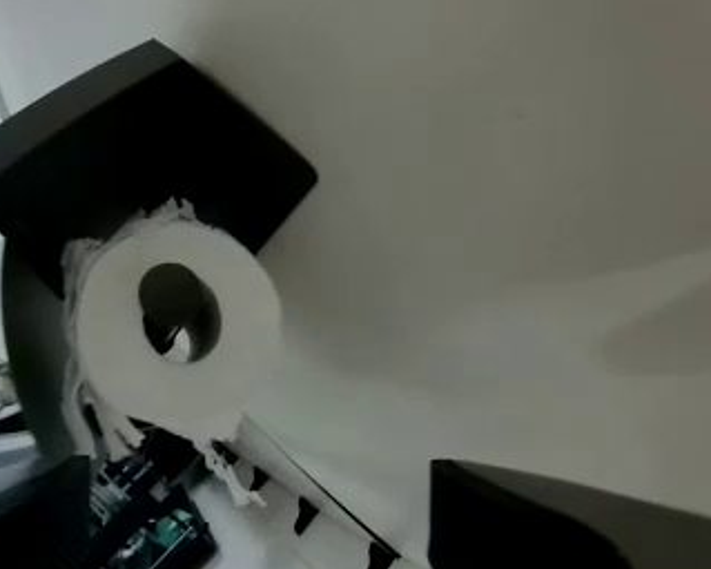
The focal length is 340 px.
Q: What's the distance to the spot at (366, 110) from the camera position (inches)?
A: The spot at (366, 110) sits about 4.7 in away.
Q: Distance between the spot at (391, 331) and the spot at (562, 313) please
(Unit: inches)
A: Roughly 3.7 in.
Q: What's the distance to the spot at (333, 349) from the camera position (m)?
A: Maybe 0.257 m.
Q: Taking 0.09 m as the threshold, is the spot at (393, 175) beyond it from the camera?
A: Yes
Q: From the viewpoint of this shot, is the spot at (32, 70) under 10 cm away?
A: No
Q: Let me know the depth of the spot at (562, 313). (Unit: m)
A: Somewhere near 0.132 m.
